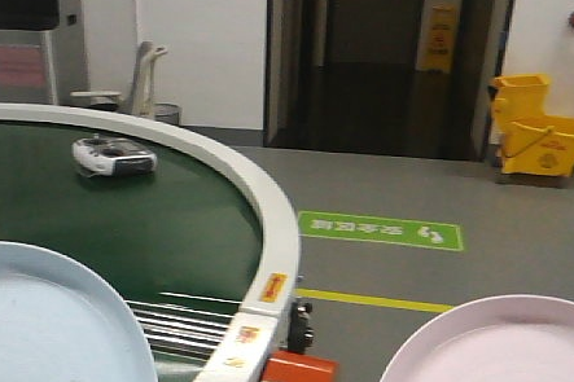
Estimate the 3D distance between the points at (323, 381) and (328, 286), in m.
0.200
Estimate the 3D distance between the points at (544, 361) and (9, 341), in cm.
31.2
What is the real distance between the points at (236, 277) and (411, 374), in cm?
65.6
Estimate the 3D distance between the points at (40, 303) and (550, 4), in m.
3.610
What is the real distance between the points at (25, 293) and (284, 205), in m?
0.924
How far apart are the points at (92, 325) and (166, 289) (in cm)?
64.4
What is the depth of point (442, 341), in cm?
39.4
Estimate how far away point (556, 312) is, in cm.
38.0
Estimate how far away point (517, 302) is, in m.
0.383
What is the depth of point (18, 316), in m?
0.362
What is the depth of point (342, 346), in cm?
93.6
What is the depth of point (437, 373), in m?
0.390
